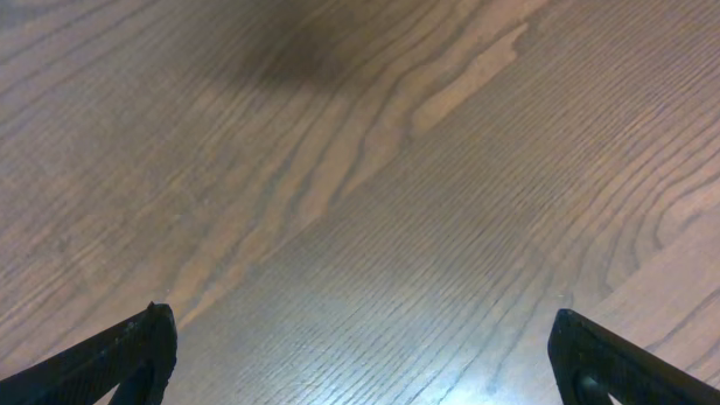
> Which lies at a shorter distance from the camera: the spot at pixel x=41, y=236 or the spot at pixel x=124, y=347? Answer in a sentence.
The spot at pixel x=124, y=347 is in front.
> Tell me the distance from the camera to the spot at pixel x=417, y=116. Answer in metres. Tell me briefly.
About 0.282 m.
> Give the depth of the spot at pixel x=475, y=172 relative to the camera. Answer in metres. Tell me briefly.
0.281 m, roughly.
> Range to the spot at pixel x=714, y=25? Answer in metres. Tell me briefly.
Maybe 0.286 m.
> Give me the depth of the spot at pixel x=417, y=93. Answer in metres. Tell me briefly.
Looks like 0.282 m.
> What depth does the camera see the spot at pixel x=461, y=249 at? Answer in metres. Answer in a sentence.
Its depth is about 0.279 m.
